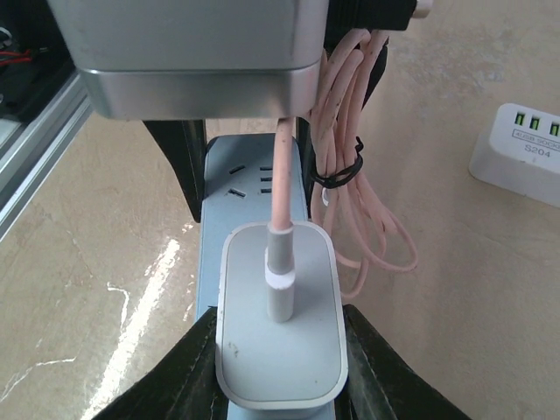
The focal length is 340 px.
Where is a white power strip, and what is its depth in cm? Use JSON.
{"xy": [516, 157], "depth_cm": 21.7}
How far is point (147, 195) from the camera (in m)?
0.25
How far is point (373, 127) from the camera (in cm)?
27.3
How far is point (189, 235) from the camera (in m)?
0.24
